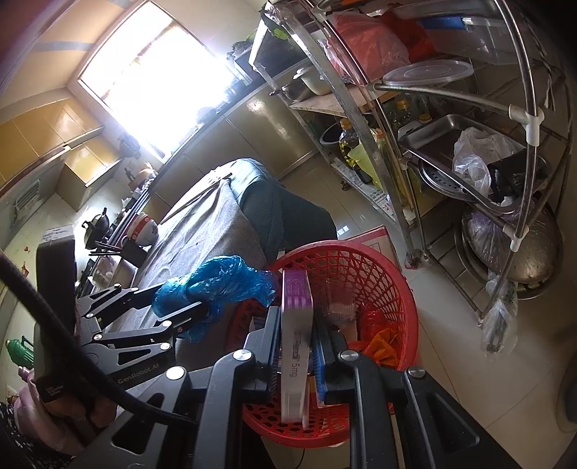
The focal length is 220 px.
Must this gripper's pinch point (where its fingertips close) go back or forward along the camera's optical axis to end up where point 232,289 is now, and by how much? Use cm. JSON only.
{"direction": "forward", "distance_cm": 7.3}

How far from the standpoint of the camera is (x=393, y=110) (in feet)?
1.888

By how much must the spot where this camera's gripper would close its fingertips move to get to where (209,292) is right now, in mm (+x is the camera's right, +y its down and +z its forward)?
(-79, 0, 67)

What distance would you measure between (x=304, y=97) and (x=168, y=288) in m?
0.885

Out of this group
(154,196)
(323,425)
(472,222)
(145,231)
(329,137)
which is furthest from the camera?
(154,196)

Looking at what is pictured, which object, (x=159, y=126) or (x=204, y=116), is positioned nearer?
(x=204, y=116)

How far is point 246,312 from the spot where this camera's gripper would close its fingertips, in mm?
192

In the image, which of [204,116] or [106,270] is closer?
[106,270]

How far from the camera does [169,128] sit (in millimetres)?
1762

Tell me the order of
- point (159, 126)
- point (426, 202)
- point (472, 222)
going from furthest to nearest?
point (159, 126), point (426, 202), point (472, 222)

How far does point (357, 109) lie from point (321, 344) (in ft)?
1.534

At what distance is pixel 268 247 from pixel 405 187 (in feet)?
1.280

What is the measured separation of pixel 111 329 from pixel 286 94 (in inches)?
45.98

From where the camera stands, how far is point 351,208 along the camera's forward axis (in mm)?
1115

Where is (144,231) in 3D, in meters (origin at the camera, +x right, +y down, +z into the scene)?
(-0.545, -0.081, 0.685)

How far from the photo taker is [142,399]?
1.78 inches

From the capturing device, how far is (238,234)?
1.031 feet

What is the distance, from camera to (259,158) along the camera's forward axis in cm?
159.4

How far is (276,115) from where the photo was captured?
1.402m

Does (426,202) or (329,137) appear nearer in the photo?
(426,202)

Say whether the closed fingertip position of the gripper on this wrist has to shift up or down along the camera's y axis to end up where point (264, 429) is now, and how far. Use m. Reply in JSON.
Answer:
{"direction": "down", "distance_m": 0.143}

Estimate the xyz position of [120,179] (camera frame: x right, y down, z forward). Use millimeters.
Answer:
(-1917, -832, 1810)

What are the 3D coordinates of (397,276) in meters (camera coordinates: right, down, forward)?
(0.101, 0.022, 0.196)

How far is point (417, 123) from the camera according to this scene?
508 millimetres

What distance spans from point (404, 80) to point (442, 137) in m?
0.224

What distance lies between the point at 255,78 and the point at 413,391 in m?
1.903

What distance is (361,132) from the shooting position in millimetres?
418
